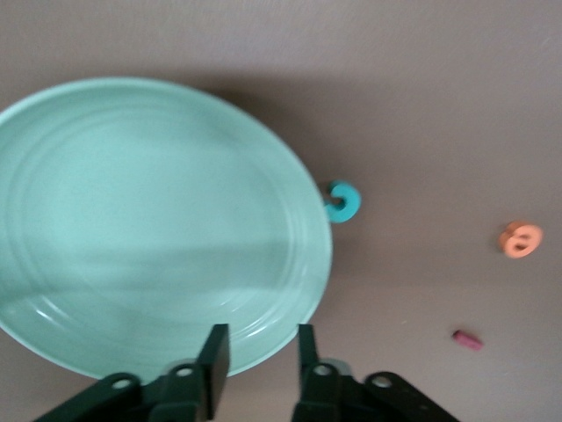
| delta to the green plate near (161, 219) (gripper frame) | left by 6 cm; up by 6 cm; forward by 4 cm |
